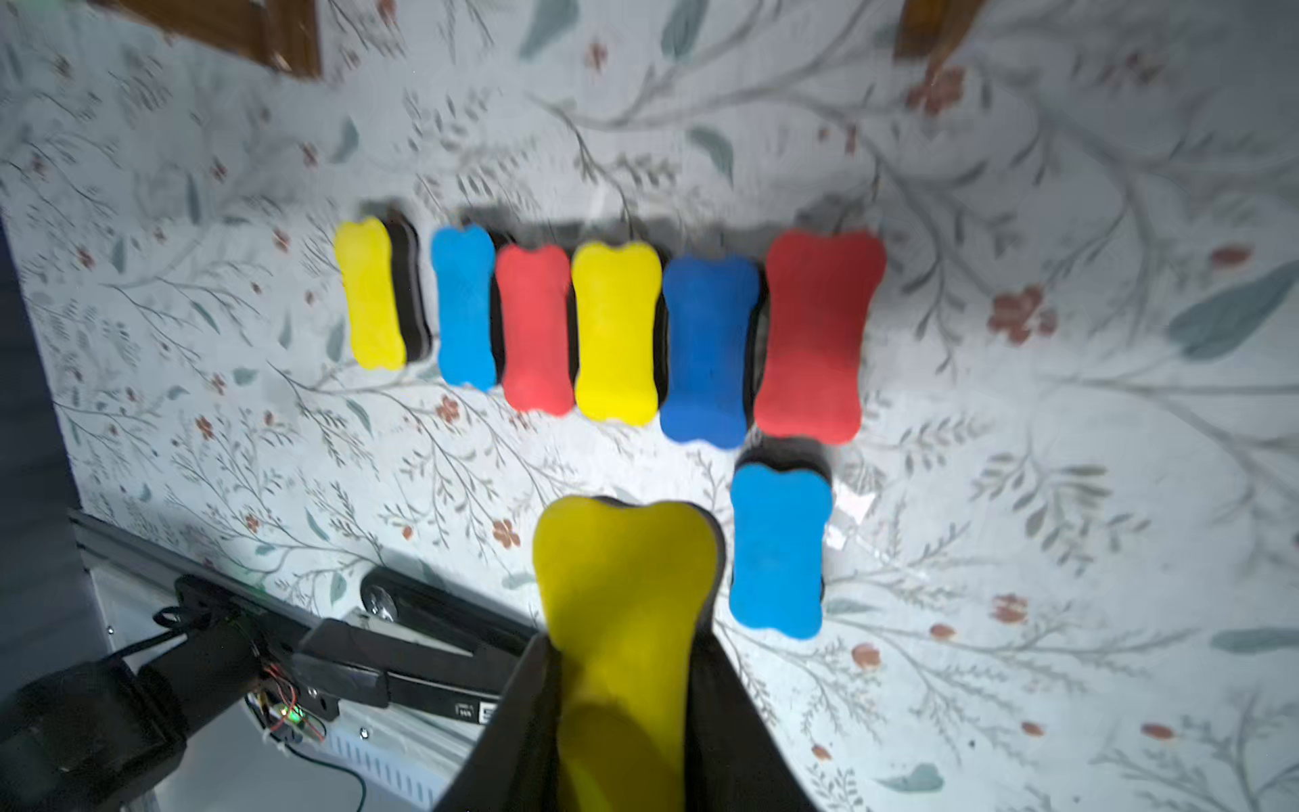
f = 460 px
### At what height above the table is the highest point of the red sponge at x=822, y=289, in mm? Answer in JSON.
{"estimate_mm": 22}

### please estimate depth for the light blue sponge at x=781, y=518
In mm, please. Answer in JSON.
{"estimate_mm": 183}

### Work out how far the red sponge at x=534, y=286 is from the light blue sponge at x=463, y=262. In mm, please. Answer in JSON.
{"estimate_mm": 40}

